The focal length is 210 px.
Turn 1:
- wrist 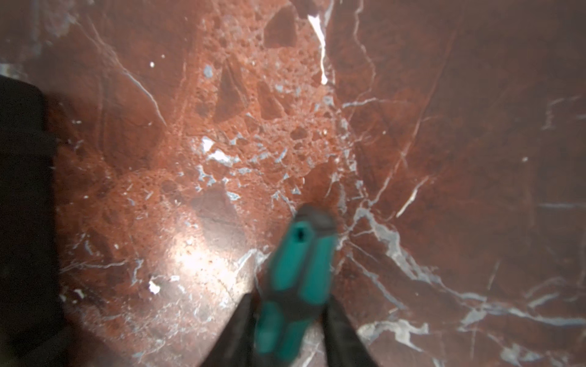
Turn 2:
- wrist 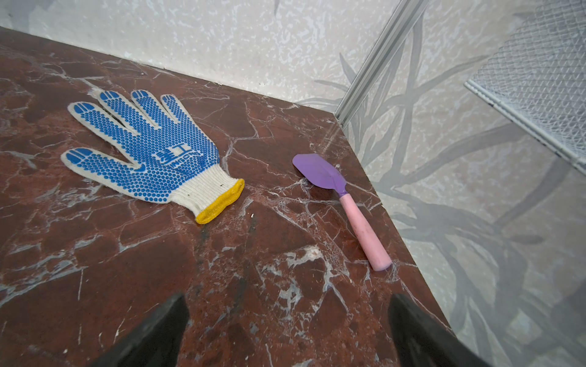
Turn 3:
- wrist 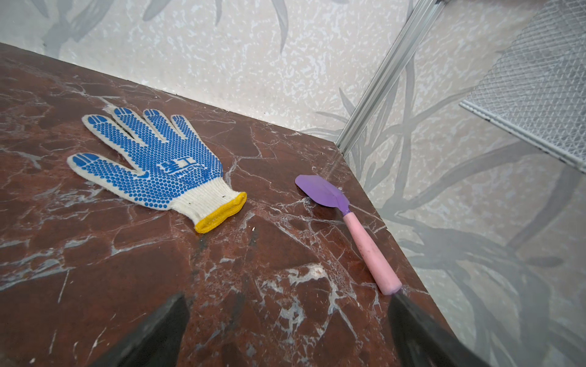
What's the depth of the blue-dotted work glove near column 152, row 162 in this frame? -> 24.7 cm
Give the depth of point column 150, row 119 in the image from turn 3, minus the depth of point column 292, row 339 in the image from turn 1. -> 22.6 cm
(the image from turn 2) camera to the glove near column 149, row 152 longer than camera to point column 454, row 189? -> nope
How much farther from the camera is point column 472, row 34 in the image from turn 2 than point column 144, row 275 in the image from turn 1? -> 21.7 cm
